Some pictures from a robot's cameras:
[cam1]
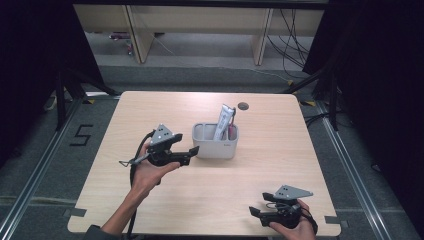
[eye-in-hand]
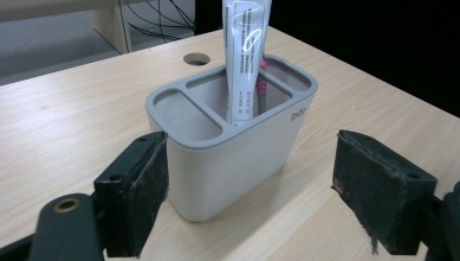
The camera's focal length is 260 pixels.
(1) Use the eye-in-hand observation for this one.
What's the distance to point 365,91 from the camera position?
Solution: about 44.8 cm
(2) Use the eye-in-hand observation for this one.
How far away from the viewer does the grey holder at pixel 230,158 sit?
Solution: about 19.1 cm
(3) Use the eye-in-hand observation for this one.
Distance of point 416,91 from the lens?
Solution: about 82.7 cm
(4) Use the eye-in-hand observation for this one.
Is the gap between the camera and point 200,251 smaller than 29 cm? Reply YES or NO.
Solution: YES
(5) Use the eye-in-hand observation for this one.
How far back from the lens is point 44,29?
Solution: about 181.9 cm
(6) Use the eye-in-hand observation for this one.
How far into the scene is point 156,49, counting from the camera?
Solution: about 48.8 cm
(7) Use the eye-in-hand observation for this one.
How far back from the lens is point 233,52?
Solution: about 21.9 cm
